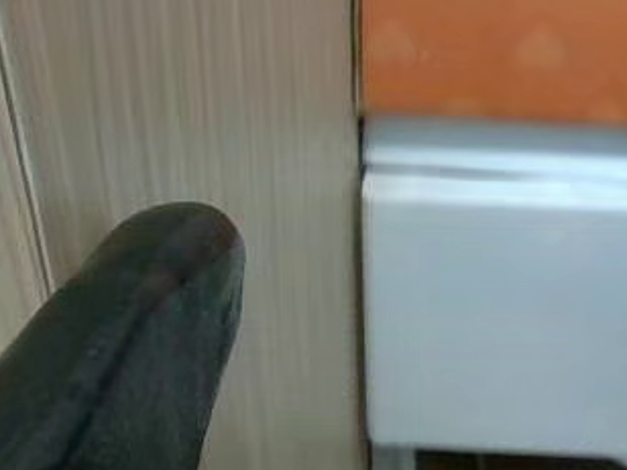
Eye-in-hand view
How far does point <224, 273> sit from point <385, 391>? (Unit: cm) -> The real-world distance between point <385, 391> and point <224, 273> is approximately 35.6 cm.
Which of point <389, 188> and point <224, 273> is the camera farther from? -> Of point <389, 188> and point <224, 273>, the camera is farther from point <389, 188>.
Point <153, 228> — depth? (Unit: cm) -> Point <153, 228> lies at roughly 9.3 cm from the camera.
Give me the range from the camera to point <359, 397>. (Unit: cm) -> From the lens, point <359, 397> is about 44.4 cm away.
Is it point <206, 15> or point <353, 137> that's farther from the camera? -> Of the two, point <206, 15> and point <353, 137>, the farther is point <353, 137>.
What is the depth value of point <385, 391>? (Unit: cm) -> Seen from the camera, point <385, 391> lies at a depth of 44.2 cm.
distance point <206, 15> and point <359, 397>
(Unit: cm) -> The 3D distance between point <206, 15> and point <359, 397> comes to 30.2 cm.
